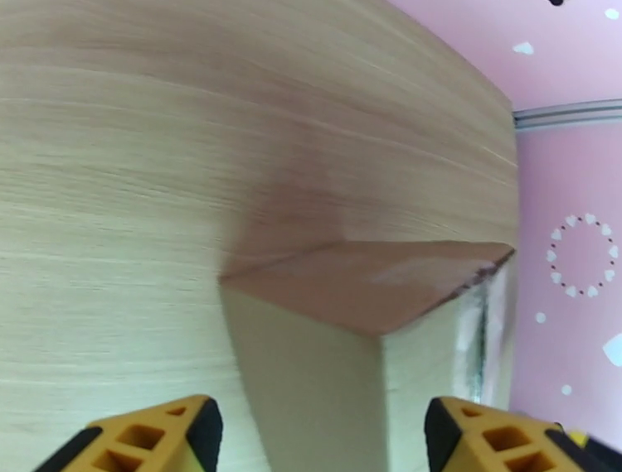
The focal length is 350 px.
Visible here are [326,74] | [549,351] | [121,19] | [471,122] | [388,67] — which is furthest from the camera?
[549,351]

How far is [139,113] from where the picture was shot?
0.695 feet

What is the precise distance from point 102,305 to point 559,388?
2.578ft

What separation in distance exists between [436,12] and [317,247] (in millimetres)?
361

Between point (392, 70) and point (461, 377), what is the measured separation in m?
0.34

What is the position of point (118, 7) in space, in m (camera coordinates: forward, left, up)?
(0.189, 0.152, 0.179)

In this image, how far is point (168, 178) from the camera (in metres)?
0.23

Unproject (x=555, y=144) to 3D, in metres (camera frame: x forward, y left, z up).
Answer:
(0.581, -0.519, 0.200)

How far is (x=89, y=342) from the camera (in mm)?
191

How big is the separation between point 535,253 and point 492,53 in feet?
1.38

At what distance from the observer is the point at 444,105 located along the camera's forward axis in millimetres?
426

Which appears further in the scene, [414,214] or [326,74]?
[414,214]

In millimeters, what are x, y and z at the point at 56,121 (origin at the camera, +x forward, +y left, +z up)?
(175, 173, 79)

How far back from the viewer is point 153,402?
216mm

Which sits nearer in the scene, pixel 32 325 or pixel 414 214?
pixel 32 325

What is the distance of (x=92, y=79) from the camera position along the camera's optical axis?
18.7 centimetres

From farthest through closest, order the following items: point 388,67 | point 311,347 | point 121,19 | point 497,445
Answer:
point 388,67 → point 121,19 → point 311,347 → point 497,445

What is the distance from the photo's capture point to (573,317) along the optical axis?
1.739ft

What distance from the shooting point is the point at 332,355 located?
14.5cm

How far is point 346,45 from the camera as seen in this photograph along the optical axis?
32.2 cm

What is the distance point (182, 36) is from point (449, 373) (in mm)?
287

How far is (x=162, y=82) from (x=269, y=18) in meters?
0.12

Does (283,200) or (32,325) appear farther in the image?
(283,200)
